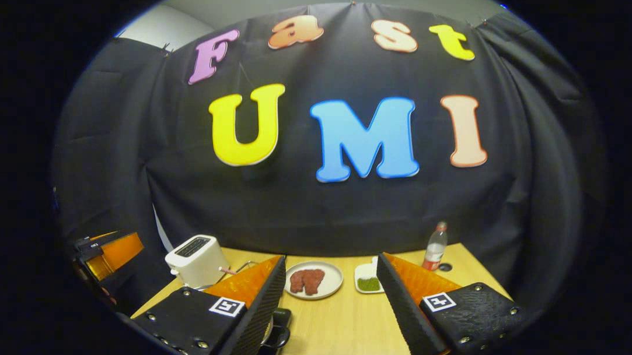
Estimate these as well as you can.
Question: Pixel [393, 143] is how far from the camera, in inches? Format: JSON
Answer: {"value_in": 20.5}

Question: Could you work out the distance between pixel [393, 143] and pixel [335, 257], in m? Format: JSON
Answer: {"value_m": 0.501}

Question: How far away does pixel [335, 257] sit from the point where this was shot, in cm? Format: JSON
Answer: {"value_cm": 63.9}

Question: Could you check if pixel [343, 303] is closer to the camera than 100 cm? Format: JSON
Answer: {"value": true}

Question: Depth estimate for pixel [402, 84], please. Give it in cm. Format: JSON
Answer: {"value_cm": 47.8}

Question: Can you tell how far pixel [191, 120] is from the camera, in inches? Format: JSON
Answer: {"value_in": 24.3}

